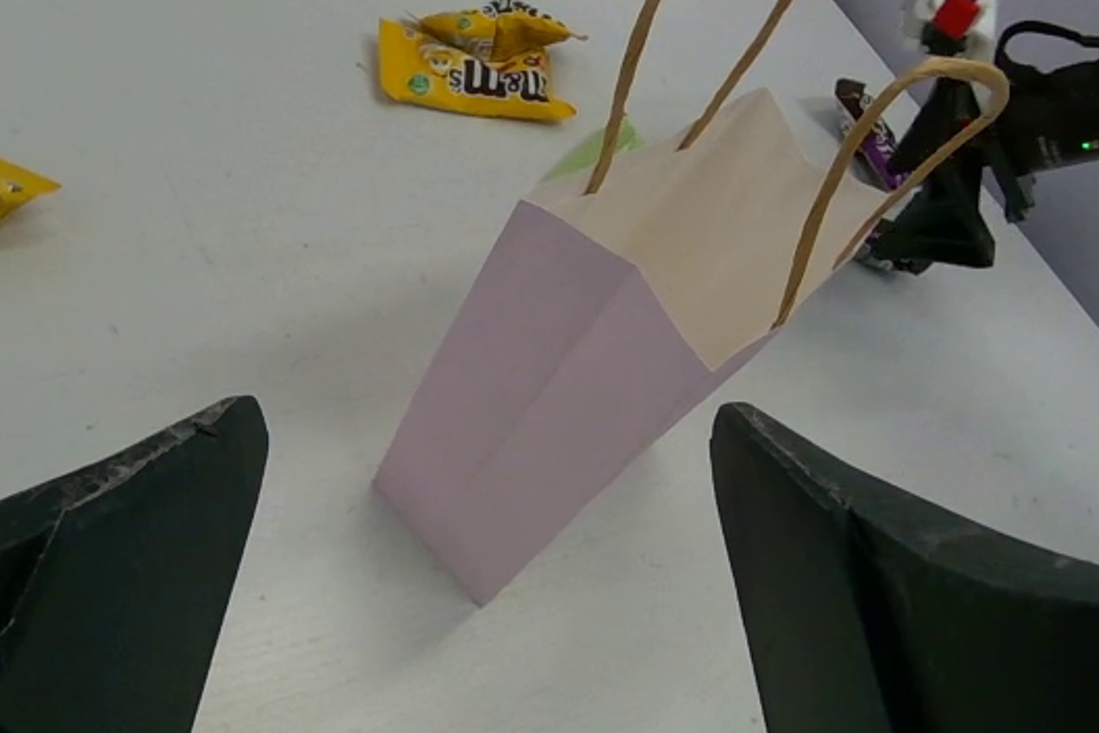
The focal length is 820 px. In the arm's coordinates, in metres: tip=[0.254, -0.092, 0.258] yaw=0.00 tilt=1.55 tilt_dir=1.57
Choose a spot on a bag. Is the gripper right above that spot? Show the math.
Bag: at (627, 292)
Spot straight below the gripper: (284, 711)
Offset right in the image ≈ 0.051 m
Offset up in the image ≈ 0.070 m
Image right, in the arm's axes = (cos(yaw), sin(yaw)) = (cos(0.00), sin(0.00)) = (1.000, 0.000)
Image up, in the arm's axes = (-sin(yaw), cos(yaw)) = (0.000, 1.000)
Move = offset right × image right + offset up × image up = 0.051 × (1.000, 0.000) + 0.070 × (0.000, 1.000) = (0.051, 0.070) m
Target = tip + move = (0.254, -0.092) + (0.051, 0.070) = (0.305, -0.022) m
Length of the move = √(0.051² + 0.070²) = 0.087 m
Lined up (within 0.02 m)? 0.087 ≥ 0.02, so no
